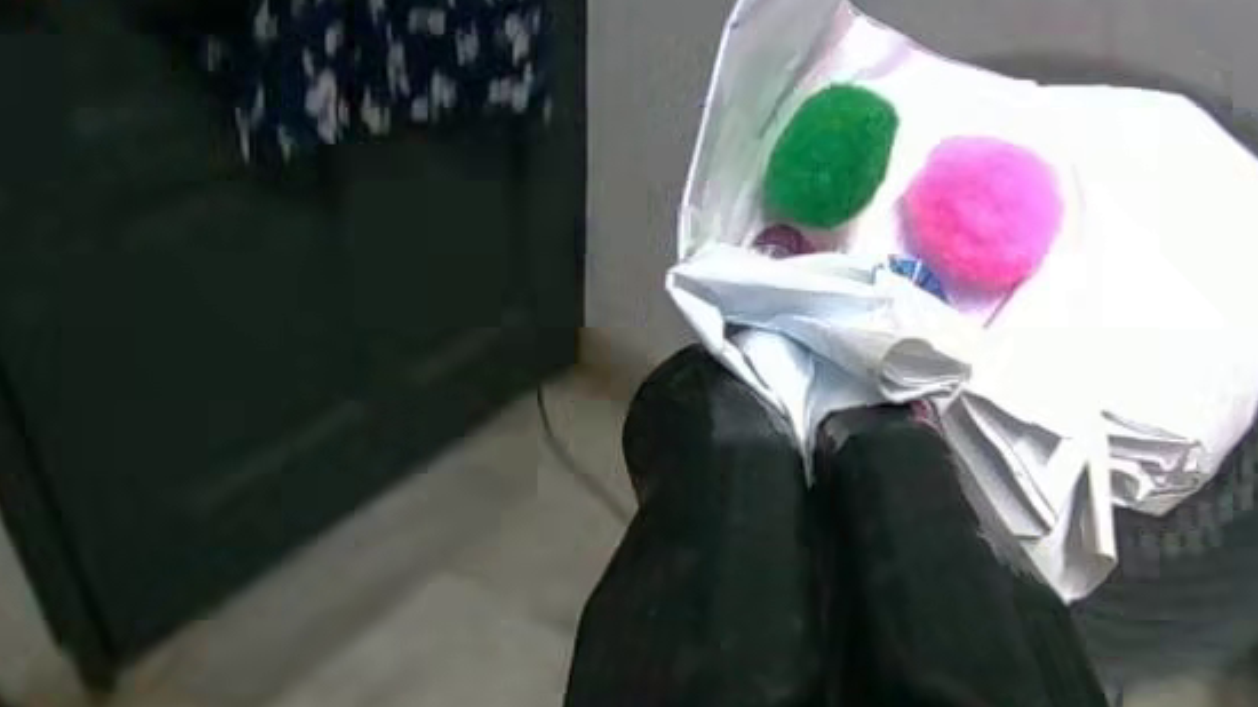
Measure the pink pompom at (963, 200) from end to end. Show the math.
Actual size ≈ 1.9 cm
Edge pixels: (919, 171), (1043, 254)
Size in the image = √((1043 − 919)² + (254 − 171)²) = 149 px
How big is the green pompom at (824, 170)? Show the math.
Actual size ≈ 1.9 cm
Edge pixels: (798, 223), (865, 90)
Size in the image = √((865 − 798)² + (223 − 90)²) = 149 px
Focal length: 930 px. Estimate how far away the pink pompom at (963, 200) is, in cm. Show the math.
Depth = focal length × actual size / size in the image = 930 × 1.9 / 149 = 11.9 cm
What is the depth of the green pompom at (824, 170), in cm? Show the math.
Depth = focal length × actual size / size in the image = 930 × 1.9 / 149 = 11.9 cm
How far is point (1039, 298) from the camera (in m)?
0.12
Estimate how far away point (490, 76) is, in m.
1.05
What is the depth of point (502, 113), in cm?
107.8
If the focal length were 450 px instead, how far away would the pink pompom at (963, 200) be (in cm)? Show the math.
Depth = focal length × actual size / size in the image = 450 × 1.9 / 149 = 5.7 cm
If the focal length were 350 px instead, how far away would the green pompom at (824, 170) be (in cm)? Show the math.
Depth = focal length × actual size / size in the image = 350 × 1.9 / 149 = 4.5 cm
